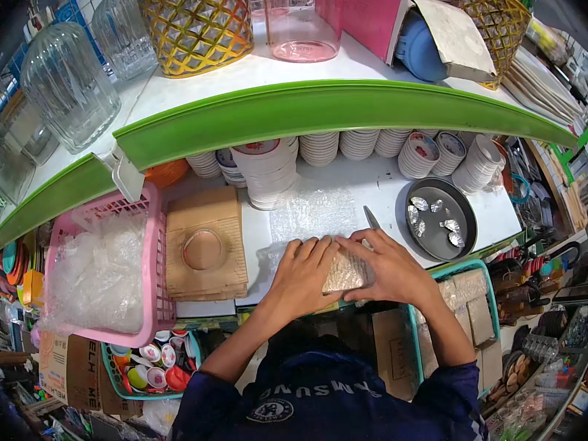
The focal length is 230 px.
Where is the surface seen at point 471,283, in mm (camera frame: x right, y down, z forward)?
(495, 178, 467)

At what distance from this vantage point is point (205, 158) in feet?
1.473

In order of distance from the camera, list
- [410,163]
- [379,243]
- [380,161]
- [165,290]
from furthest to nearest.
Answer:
[380,161] > [410,163] > [165,290] > [379,243]

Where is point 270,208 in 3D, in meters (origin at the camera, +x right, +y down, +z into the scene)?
(-0.050, -0.026, 0.476)

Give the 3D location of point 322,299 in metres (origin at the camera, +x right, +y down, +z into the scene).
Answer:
(0.044, 0.125, 0.339)

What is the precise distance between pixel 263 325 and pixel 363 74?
327 millimetres

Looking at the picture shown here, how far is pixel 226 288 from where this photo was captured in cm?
37.7

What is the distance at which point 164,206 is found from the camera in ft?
1.510

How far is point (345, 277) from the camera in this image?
1.155ft

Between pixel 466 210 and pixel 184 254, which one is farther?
pixel 466 210

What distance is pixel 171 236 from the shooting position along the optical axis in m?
0.411

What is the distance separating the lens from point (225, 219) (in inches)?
16.58

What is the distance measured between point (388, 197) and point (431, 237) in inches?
5.62

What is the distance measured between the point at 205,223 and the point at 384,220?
1.255ft

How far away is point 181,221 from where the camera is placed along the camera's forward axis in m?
0.429

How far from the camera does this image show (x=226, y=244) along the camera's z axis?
399mm

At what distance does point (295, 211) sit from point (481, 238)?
0.509 metres

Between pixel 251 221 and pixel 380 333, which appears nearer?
pixel 251 221

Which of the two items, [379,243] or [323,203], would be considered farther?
[323,203]

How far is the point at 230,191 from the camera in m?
0.461

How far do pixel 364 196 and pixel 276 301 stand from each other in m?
0.321

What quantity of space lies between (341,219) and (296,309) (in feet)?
0.775

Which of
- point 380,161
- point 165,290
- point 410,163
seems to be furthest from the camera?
point 380,161
